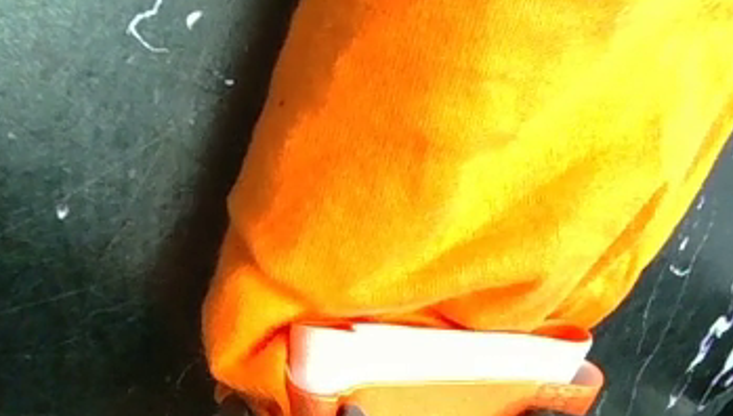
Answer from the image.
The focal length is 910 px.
From the viewpoint, pixel (666,280) is farther than pixel (379,288) by approximately 14.5 cm.
Between pixel (55,156) and pixel (175,372), the one that lies farther from the camera is pixel (175,372).
The photo places pixel (574,22) at a depth of 12.1 cm.
The distance between the camera and pixel (601,282) comes out to 17.0 cm.
From the viewpoint of this photo, pixel (299,118) is 12.3 cm away.
Going straight from pixel (299,118) to pixel (379,288) covers 2.7 cm.
Pixel (601,282) lies at a distance from pixel (666,280) of about 11.7 cm.
